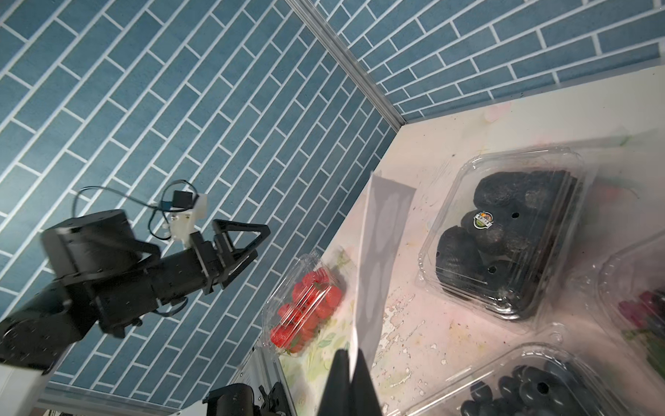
between the spot at pixel x=97, y=239 and the spot at pixel x=433, y=127 which is further from camera
the spot at pixel x=433, y=127
Compared with the spot at pixel x=388, y=109, is the spot at pixel x=245, y=396 farther from the camera? Reply YES or NO.
NO
I'd like the distance from the camera to the spot at pixel x=104, y=261.
11.0 inches
How much distance separates the camera from the spot at pixel x=563, y=220?
9.6 inches
how far away is the spot at pixel x=354, y=20 from the camera in this shot
24.8 inches
